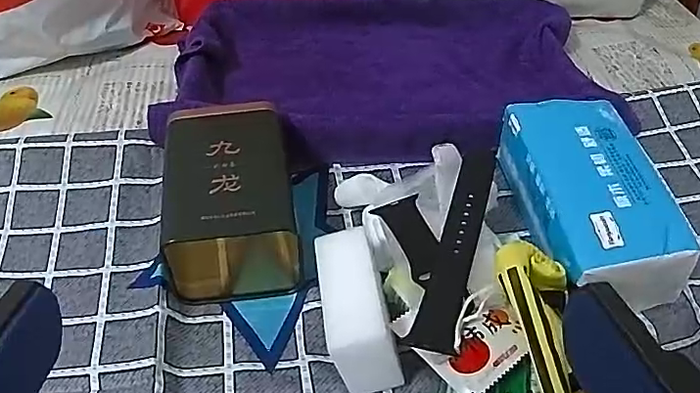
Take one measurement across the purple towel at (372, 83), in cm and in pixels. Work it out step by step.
Actual size ~ 34.6 cm
Endpoints: (175, 90), (588, 76)
Size in pixels = sqrt((588 - 175)**2 + (90 - 76)**2) = 413 px
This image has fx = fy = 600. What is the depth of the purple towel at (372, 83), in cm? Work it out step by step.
Depth = focal length * actual size / size in pixels = 600 * 34.6 / 413 = 50.3 cm
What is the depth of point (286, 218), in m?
0.333
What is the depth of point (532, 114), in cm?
40.4
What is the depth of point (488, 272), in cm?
30.7
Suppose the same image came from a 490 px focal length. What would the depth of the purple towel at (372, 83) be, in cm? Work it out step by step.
Depth = focal length * actual size / size in pixels = 490 * 34.6 / 413 = 41.1 cm
